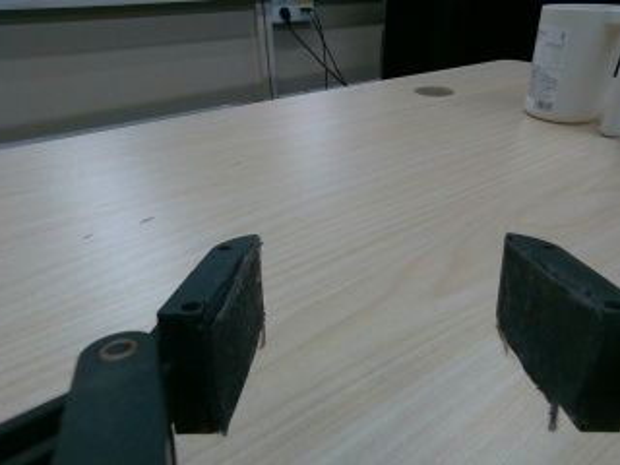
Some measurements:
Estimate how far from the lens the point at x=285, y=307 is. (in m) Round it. Depth: 0.19 m.
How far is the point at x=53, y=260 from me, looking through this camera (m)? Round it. That's 0.23 m.
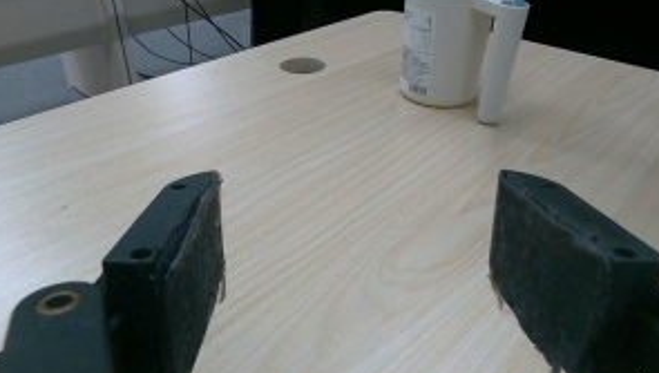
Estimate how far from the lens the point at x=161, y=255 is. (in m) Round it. Depth: 0.07 m.
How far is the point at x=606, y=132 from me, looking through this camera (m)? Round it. That's 0.40 m.
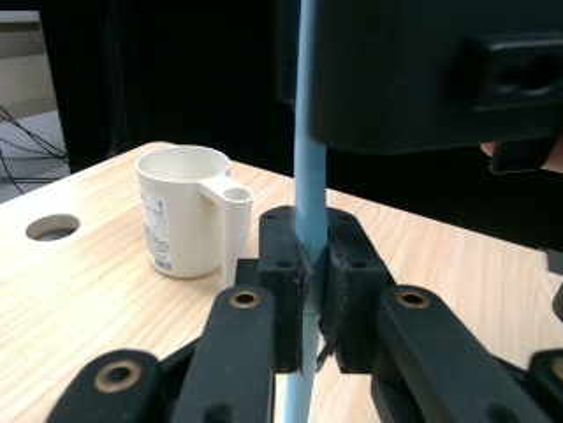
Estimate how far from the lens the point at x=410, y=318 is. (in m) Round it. Depth: 0.07 m.
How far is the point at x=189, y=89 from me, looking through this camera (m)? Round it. That's 1.08 m.
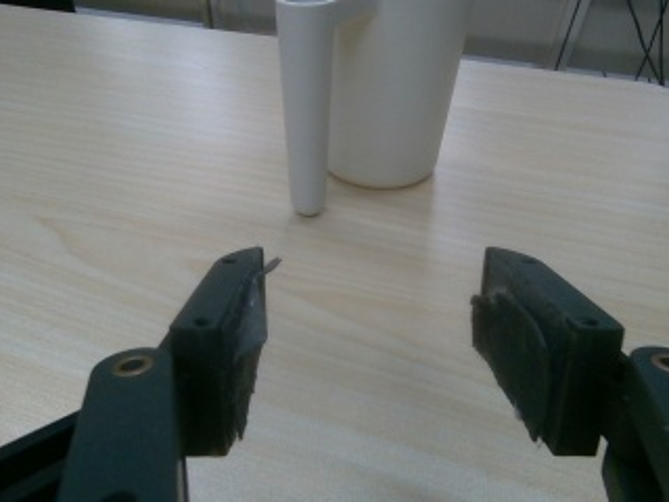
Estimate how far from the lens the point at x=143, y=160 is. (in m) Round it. Depth: 0.27 m.
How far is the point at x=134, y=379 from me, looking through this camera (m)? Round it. That's 0.06 m.
